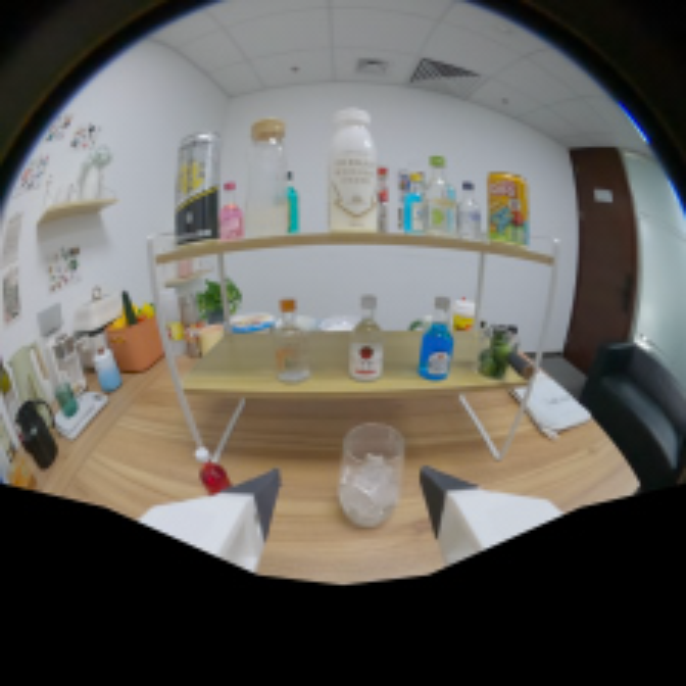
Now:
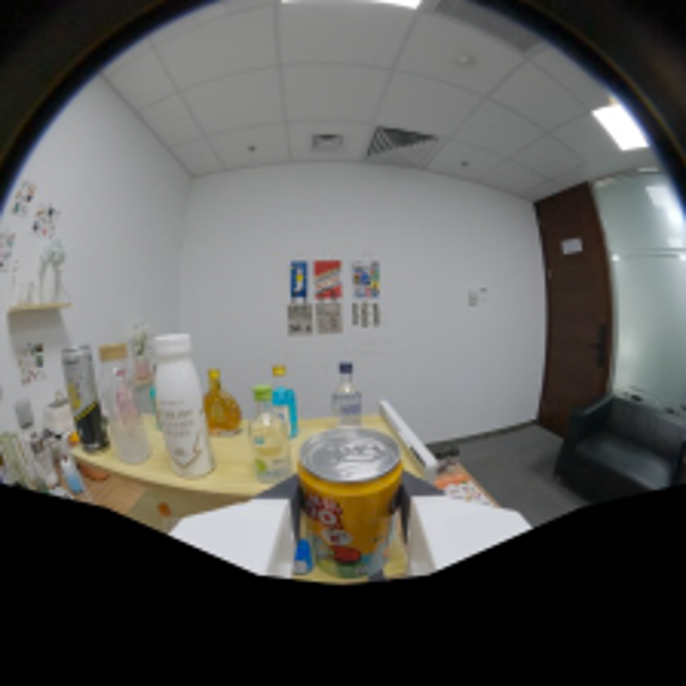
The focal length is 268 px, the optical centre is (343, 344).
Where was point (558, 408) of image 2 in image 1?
[584, 345]
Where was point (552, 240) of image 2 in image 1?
[586, 186]
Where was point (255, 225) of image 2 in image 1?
[300, 133]
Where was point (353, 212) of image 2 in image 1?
[399, 127]
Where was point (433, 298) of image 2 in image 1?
hidden
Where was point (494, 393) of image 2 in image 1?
[527, 315]
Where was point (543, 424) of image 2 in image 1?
[569, 357]
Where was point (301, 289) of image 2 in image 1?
hidden
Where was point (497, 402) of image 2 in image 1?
[529, 325]
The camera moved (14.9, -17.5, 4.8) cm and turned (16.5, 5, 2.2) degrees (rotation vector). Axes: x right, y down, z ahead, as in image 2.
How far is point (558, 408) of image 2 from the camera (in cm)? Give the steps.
Same point in image 1: (584, 345)
Lens distortion: too large to triangulate
Depth ≈ 207.6 cm
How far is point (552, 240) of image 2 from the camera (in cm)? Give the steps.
Same point in image 1: (586, 186)
Lens distortion: too large to triangulate
Depth ≈ 201.0 cm
